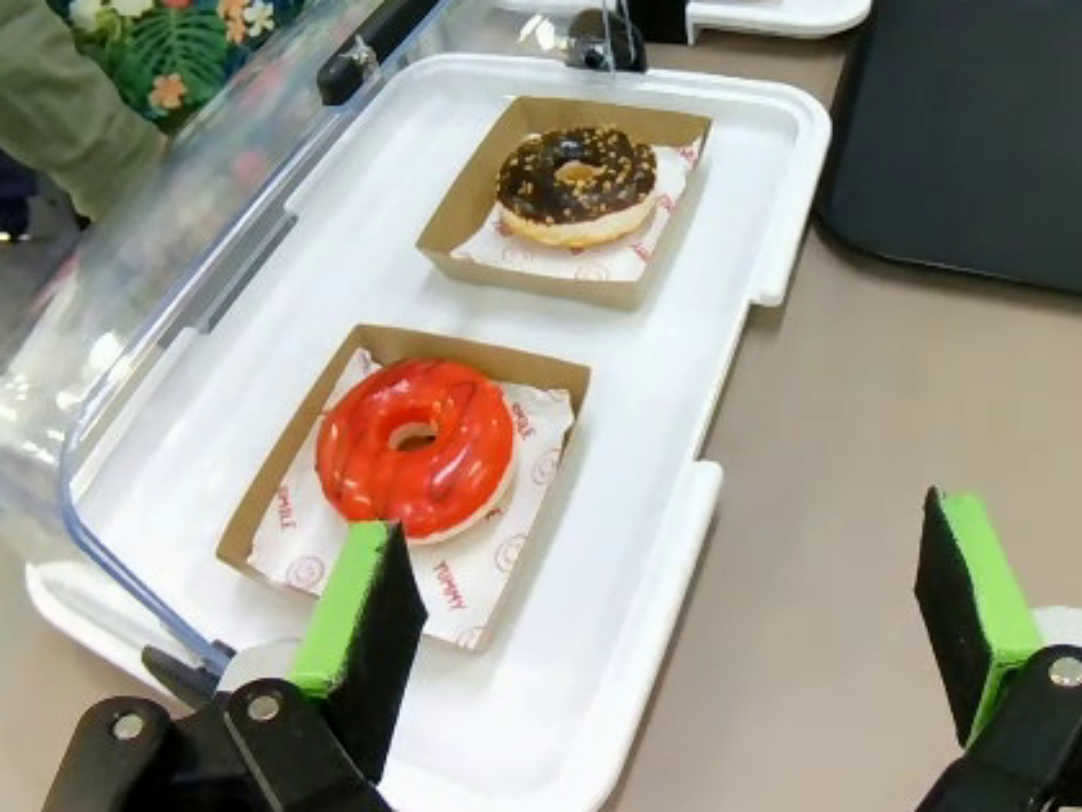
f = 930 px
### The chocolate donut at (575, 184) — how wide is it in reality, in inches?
I'd estimate 3.6 in.

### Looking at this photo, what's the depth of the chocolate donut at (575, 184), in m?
The chocolate donut at (575, 184) sits about 0.522 m away.

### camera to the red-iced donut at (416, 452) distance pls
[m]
That's 0.405 m.

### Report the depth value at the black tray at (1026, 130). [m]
It's 0.556 m away.

